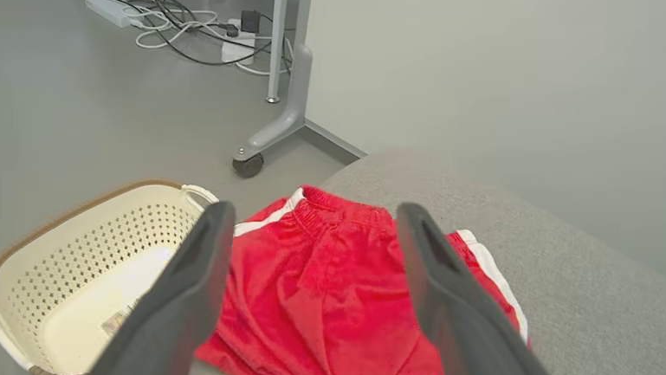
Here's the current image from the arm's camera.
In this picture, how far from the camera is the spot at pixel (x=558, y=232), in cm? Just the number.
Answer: 42.5
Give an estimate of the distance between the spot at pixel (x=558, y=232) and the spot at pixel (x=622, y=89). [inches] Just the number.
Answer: 11.3
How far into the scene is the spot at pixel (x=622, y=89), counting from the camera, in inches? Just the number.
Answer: 22.5
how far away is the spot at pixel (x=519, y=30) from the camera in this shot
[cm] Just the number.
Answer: 61.5
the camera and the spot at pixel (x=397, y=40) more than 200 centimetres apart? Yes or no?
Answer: No.
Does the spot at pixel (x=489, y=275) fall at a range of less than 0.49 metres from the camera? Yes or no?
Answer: Yes.
